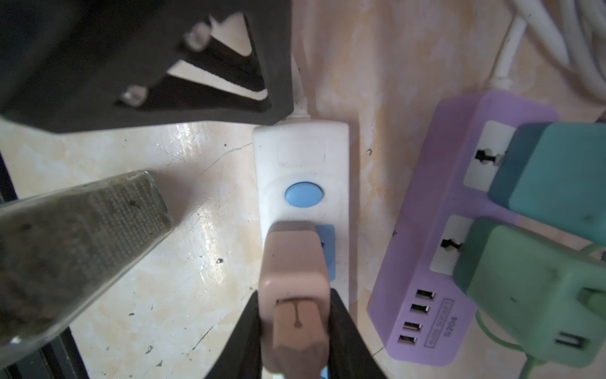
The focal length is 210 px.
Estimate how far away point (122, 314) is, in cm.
15.6
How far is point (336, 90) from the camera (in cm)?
13.2
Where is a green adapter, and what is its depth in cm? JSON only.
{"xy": [531, 295], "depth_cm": 8.7}
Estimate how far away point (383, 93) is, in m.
0.134
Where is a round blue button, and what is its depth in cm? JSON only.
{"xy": [303, 194], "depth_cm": 11.0}
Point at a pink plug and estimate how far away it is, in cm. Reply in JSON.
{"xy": [295, 262], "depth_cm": 7.8}
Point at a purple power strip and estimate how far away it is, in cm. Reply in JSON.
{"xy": [426, 196], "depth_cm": 13.0}
